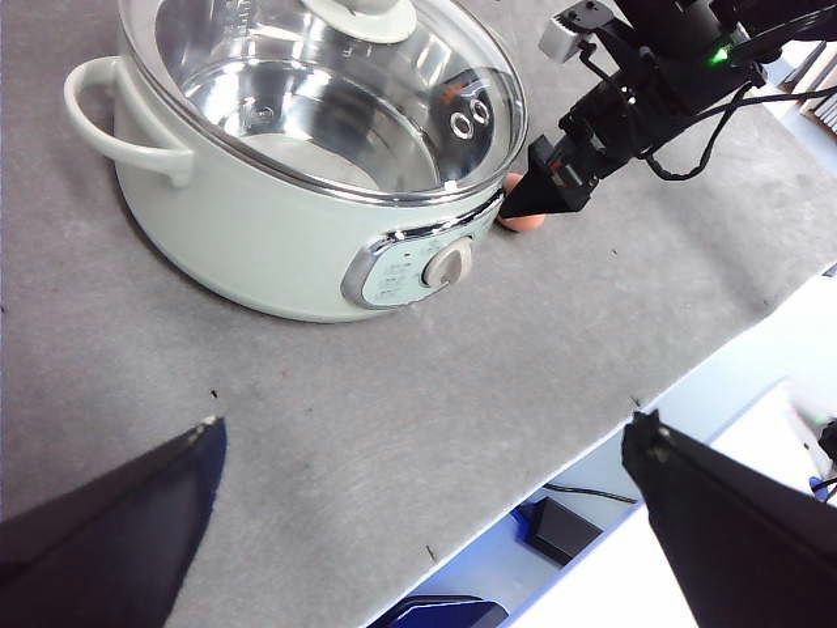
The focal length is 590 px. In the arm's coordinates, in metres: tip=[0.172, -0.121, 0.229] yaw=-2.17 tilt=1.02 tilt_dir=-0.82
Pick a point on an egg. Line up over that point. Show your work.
Egg: pixel (527, 223)
Going straight down, the gripper lands at: (277, 613)
Gap right in the image ~ 0.169 m
Gap up in the image ~ 0.319 m
Image right, in the arm's axes = (cos(yaw), sin(yaw)) = (cos(-2.17), sin(-2.17)) = (-0.564, -0.826)
Image up, in the arm's axes = (-sin(yaw), cos(yaw)) = (0.826, -0.564)
Move = gap right * image right + gap up * image up = 0.169 * (-0.564, -0.826) + 0.319 * (0.826, -0.564) = (0.168, -0.320) m
Target = tip + move = (0.172, -0.121) + (0.168, -0.320) = (0.340, -0.441) m
Distance to move = sqrt(0.168**2 + (-0.320)**2) = 0.361 m
Lined up before moving (within 0.02 m)? 0.361 >= 0.02, so no
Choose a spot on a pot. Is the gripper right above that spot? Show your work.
Pot: pixel (311, 151)
Going straight down, the gripper lands at: (277, 613)
Gap right in the image ~ -0.025 m (measured parallel to the ground, though from here the point appears right of the landing spot)
Gap up in the image ~ 0.332 m
Image right, in the arm's axes = (cos(yaw), sin(yaw)) = (cos(-2.17), sin(-2.17)) = (-0.564, -0.826)
Image up, in the arm's axes = (-sin(yaw), cos(yaw)) = (0.826, -0.564)
Move = gap right * image right + gap up * image up = -0.025 * (-0.564, -0.826) + 0.332 * (0.826, -0.564) = (0.288, -0.167) m
Target = tip + move = (0.172, -0.121) + (0.288, -0.167) = (0.460, -0.288) m
Distance to move = sqrt(0.288**2 + (-0.167)**2) = 0.333 m
Lined up (within 0.02 m)? 0.333 >= 0.02, so no
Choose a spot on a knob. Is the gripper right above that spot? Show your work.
Knob: pixel (451, 264)
Going straight down, the gripper lands at: (277, 613)
Gap right in the image ~ 0.064 m
Gap up in the image ~ 0.181 m
Image right, in the arm's axes = (cos(yaw), sin(yaw)) = (cos(-2.17), sin(-2.17)) = (-0.564, -0.826)
Image up, in the arm's axes = (-sin(yaw), cos(yaw)) = (0.826, -0.564)
Move = gap right * image right + gap up * image up = 0.064 * (-0.564, -0.826) + 0.181 * (0.826, -0.564) = (0.113, -0.155) m
Target = tip + move = (0.172, -0.121) + (0.113, -0.155) = (0.285, -0.276) m
Distance to move = sqrt(0.113**2 + (-0.155)**2) = 0.192 m
Lined up (within 0.02 m)? 0.192 >= 0.02, so no
